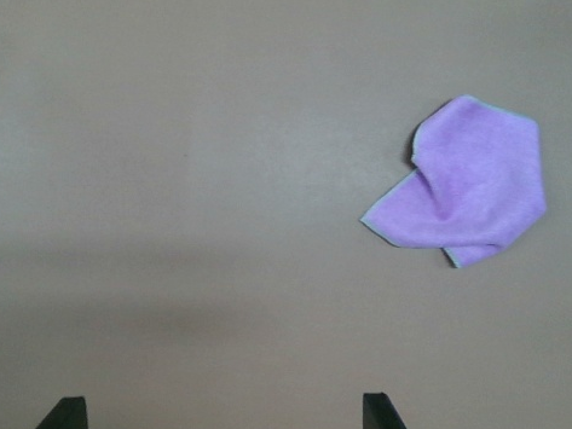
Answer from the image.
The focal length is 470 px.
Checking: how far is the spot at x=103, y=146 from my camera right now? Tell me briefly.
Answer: Depth: 59.5 centimetres.
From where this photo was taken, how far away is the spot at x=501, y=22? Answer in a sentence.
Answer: I'd say 62.0 centimetres.
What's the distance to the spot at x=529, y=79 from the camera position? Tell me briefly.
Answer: Estimated at 62.4 centimetres.
